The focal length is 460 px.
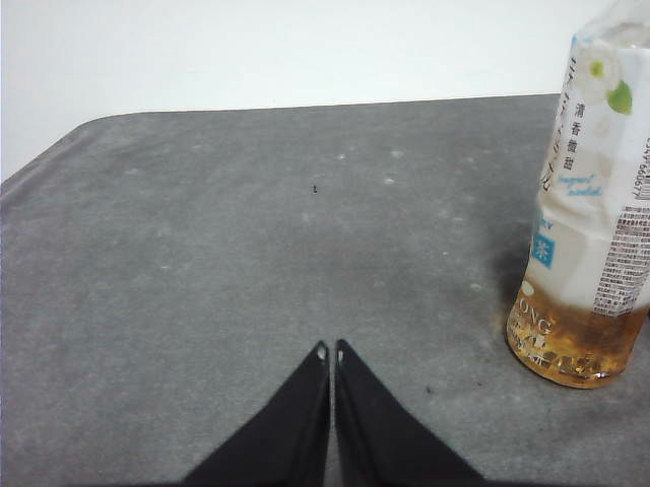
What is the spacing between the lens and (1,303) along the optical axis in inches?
13.07

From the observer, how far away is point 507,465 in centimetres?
21.6

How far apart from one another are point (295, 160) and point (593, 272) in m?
0.367

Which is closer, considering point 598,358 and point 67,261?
point 598,358

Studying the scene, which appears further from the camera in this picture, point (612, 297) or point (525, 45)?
point (525, 45)

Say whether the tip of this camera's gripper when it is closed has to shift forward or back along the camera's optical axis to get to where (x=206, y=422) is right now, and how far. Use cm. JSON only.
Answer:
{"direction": "forward", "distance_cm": 11.9}

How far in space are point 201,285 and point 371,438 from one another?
0.282 m

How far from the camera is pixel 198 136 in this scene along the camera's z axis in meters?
0.612

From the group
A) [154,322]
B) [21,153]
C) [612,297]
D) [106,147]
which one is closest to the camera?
[612,297]

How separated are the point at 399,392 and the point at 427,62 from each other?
1.740ft

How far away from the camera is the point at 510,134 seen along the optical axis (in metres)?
0.561

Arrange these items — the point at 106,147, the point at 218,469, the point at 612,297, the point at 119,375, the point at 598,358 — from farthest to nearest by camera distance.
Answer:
1. the point at 106,147
2. the point at 119,375
3. the point at 598,358
4. the point at 612,297
5. the point at 218,469

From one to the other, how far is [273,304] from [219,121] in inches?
16.70

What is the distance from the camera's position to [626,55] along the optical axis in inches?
6.99

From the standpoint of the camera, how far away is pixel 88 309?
32.2 centimetres

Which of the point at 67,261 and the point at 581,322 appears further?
the point at 67,261

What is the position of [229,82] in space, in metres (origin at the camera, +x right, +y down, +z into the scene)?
(-0.149, -0.233, 0.665)

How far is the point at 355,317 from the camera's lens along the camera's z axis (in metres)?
0.304

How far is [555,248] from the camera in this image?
0.228 m

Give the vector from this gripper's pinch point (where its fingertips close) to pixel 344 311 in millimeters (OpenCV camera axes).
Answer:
(7, 16, 185)

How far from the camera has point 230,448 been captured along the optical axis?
7.5 centimetres

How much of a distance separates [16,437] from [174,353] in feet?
0.286

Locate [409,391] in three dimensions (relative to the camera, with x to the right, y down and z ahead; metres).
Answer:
(0.042, 0.081, 0.253)

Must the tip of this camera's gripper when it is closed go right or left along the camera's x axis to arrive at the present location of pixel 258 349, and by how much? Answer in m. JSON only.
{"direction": "left", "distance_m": 0.047}

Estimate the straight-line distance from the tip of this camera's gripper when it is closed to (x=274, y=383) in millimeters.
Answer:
151

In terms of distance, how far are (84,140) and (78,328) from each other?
15.83 inches

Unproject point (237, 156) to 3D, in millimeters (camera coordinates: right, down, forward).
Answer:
(-113, -104, 545)
